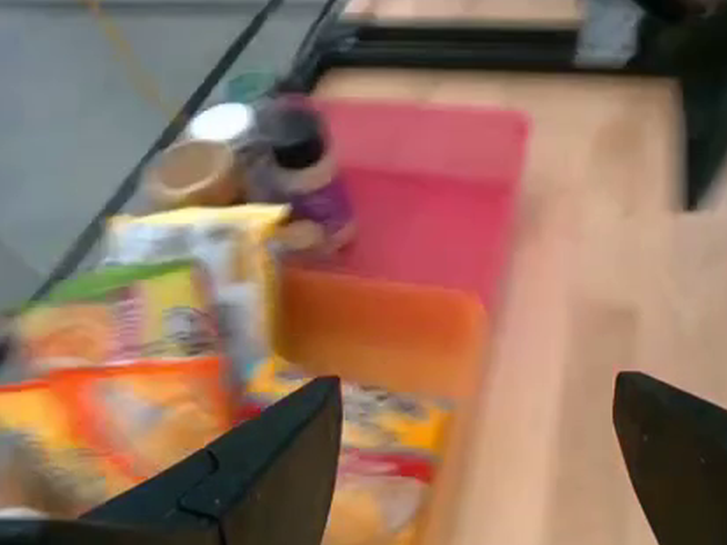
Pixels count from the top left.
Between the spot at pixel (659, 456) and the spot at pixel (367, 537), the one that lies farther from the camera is the spot at pixel (367, 537).
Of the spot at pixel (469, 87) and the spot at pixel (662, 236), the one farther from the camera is the spot at pixel (469, 87).
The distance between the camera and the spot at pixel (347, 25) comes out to 67.6 cm.
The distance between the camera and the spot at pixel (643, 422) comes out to 8.8 cm.
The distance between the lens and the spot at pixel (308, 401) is 9.2 cm.
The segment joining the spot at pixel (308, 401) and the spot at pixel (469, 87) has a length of 55.8 cm.
